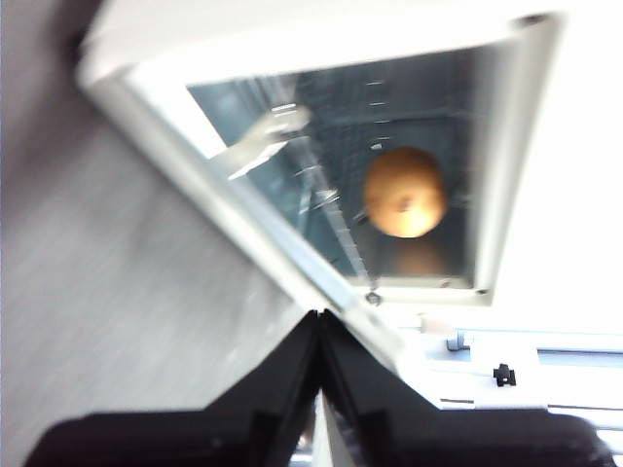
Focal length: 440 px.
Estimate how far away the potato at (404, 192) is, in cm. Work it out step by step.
Actual size ≈ 5.7 cm
Opposite edges: (363, 191), (445, 194)
Size in the image = sqrt((445 - 363)^2 + (194 - 191)^2) = 82 px
Depth = focal length * actual size / size in the image = 440 * 5.7 / 82 = 30.6 cm
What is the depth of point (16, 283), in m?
0.18
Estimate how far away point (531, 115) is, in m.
0.18
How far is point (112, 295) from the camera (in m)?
0.24
